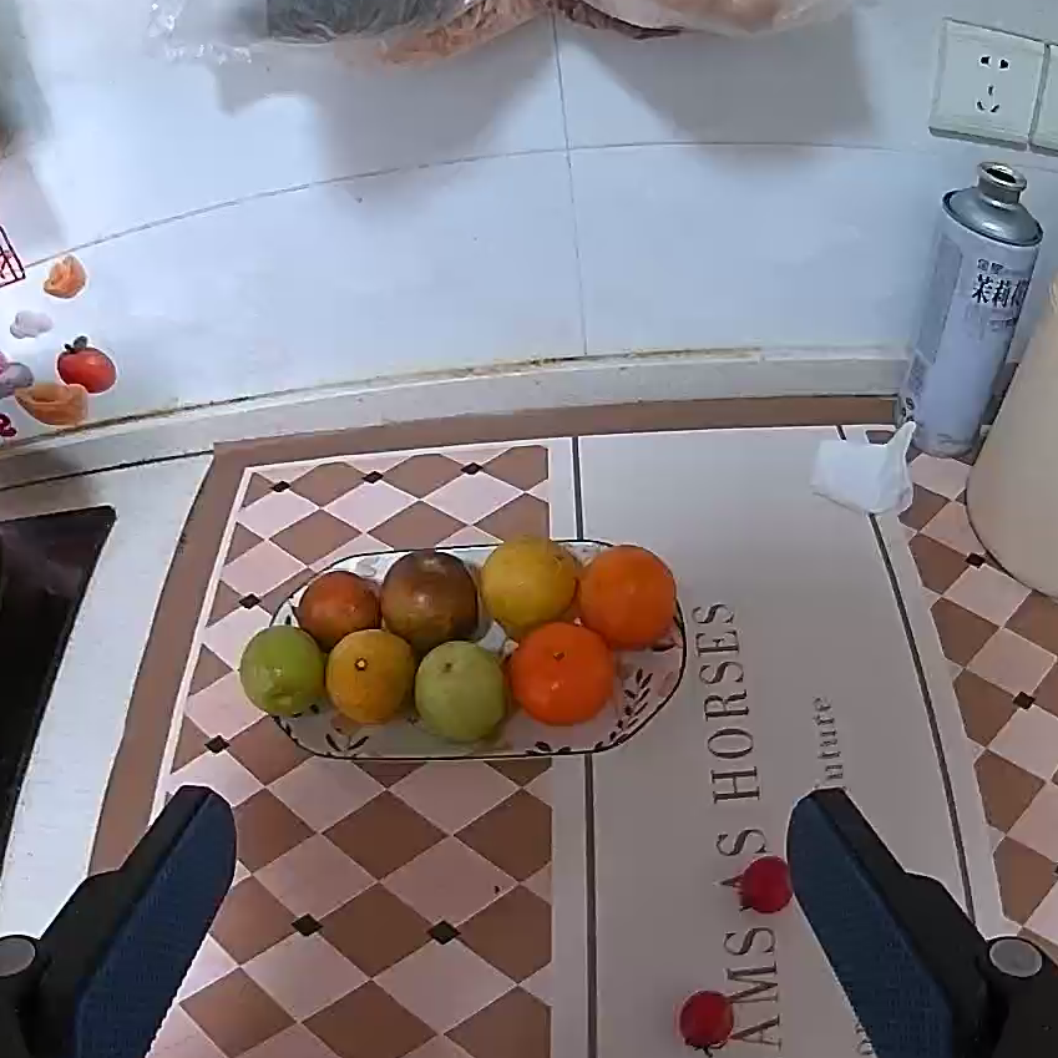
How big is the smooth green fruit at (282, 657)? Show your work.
True span ≈ 5.5 cm
Edges: (282, 626), (282, 715)
Span in the image = 715 - 626 = 89 px
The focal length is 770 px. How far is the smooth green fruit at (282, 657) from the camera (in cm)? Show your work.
Distance from the camera = focal length * true span / span in the image = 770 * 5.5 / 89 = 47.6 cm
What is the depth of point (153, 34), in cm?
27.1
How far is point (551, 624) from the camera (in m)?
0.463
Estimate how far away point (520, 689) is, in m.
0.444
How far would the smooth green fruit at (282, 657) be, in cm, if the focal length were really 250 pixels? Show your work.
Distance from the camera = focal length * true span / span in the image = 250 * 5.5 / 89 = 15.4 cm
